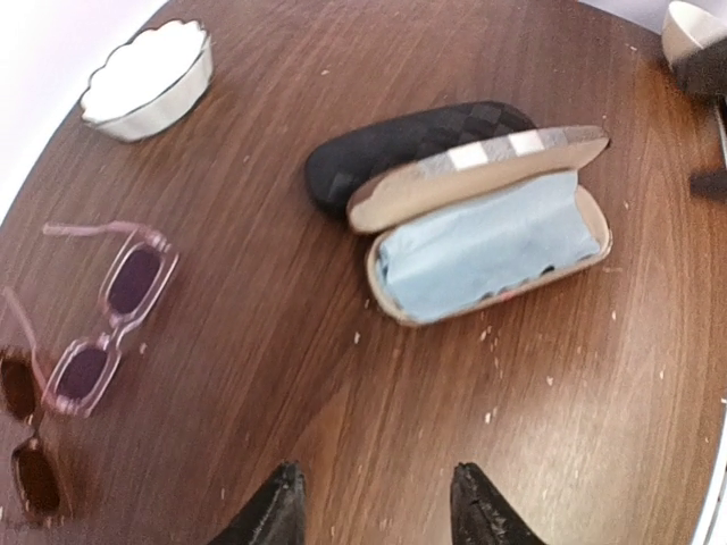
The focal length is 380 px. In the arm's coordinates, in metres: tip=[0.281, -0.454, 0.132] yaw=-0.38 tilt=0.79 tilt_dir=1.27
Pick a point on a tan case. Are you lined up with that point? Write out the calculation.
Tan case: pixel (470, 170)
Spot straight below the gripper: (393, 450)
Offset right in the picture ≈ 0.040 m
Offset up in the picture ≈ 0.128 m
Picture right, in the arm's axes = (cos(yaw), sin(yaw)) = (cos(-0.38), sin(-0.38)) = (0.929, -0.371)
Picture up, in the arm's axes = (-sin(yaw), cos(yaw)) = (0.371, 0.929)
Move = offset right × picture right + offset up × picture up = 0.040 × (0.929, -0.371) + 0.128 × (0.371, 0.929) = (0.085, 0.104) m
Goal = tip + move = (0.281, -0.454) + (0.085, 0.104) = (0.366, -0.350) m
Distance to move = √(0.085² + 0.104²) = 0.134 m
Lined up (within 0.02 m)? 0.134 ≥ 0.02, so no
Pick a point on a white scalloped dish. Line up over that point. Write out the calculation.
White scalloped dish: pixel (150, 82)
Spot straight below the gripper: (393, 450)
Offset right in the picture ≈ -0.216 m
Offset up in the picture ≈ 0.288 m
Picture right, in the arm's axes = (cos(yaw), sin(yaw)) = (cos(-0.38), sin(-0.38)) = (0.929, -0.371)
Picture up, in the arm's axes = (-sin(yaw), cos(yaw)) = (0.371, 0.929)
Move = offset right × picture right + offset up × picture up = -0.216 × (0.929, -0.371) + 0.288 × (0.371, 0.929) = (-0.094, 0.348) m
Goal = tip + move = (0.281, -0.454) + (-0.094, 0.348) = (0.187, -0.106) m
Distance to move = √((-0.094)² + 0.348²) = 0.360 m
Lined up already (within 0.02 m)? 0.360 ≥ 0.02, so no
